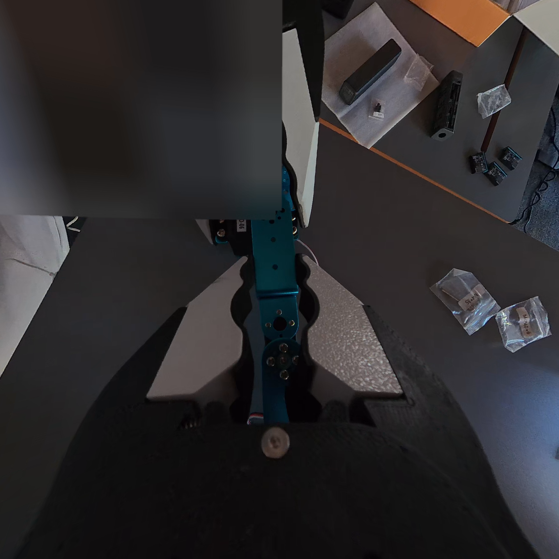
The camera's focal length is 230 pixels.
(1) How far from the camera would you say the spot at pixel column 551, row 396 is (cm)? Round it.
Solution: 24 centimetres
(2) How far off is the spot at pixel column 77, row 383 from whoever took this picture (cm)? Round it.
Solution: 18 centimetres
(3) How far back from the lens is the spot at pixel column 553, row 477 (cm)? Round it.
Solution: 23 centimetres
